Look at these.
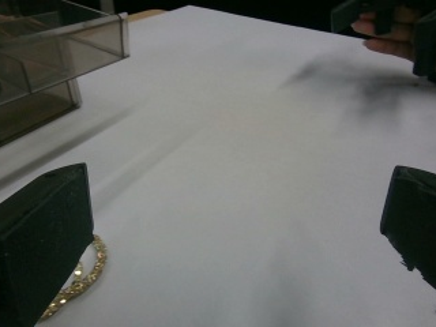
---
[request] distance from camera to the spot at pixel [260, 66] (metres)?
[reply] Around 0.41 m
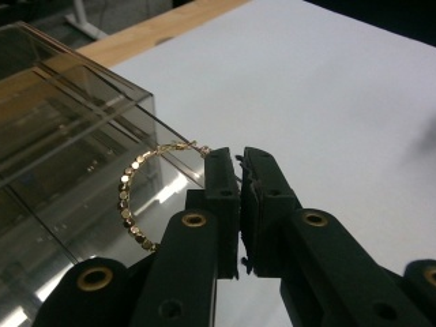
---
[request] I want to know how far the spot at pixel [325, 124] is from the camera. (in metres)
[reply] Around 0.32 m
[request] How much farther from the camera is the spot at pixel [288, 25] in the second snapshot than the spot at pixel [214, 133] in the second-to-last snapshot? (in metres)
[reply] 0.19 m
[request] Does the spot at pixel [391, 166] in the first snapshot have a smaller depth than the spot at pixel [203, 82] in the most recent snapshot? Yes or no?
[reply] Yes
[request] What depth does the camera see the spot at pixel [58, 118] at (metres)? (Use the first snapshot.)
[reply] Around 0.27 m
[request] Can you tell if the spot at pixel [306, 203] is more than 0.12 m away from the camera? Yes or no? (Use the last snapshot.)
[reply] Yes
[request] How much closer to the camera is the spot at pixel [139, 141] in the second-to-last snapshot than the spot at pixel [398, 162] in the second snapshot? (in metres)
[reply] 0.04 m
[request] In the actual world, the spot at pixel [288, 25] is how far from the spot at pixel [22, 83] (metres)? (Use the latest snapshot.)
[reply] Around 0.39 m
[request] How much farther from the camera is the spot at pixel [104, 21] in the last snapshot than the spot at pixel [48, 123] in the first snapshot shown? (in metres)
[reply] 1.38 m
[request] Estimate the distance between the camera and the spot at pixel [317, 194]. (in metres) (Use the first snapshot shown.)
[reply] Around 0.22 m
